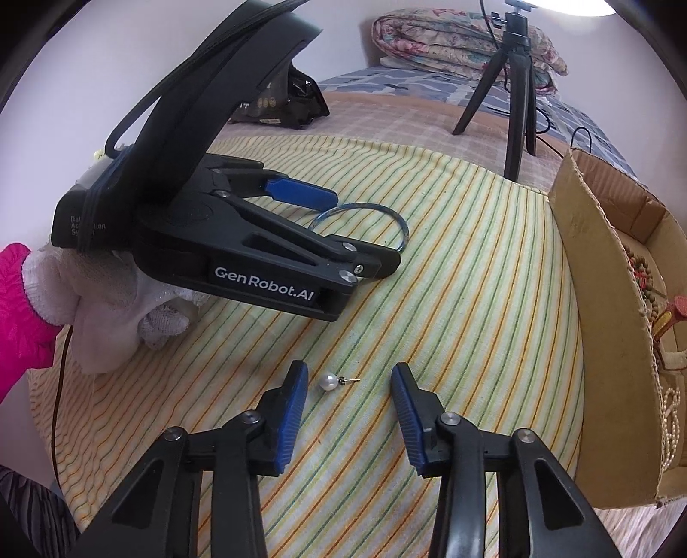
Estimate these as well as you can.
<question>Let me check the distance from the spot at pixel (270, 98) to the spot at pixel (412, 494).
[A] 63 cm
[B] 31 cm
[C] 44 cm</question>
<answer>[C]</answer>
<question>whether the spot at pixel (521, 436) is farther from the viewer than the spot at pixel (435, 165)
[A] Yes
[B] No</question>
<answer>[B]</answer>
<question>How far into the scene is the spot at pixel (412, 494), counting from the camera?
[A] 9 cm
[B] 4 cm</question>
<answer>[A]</answer>
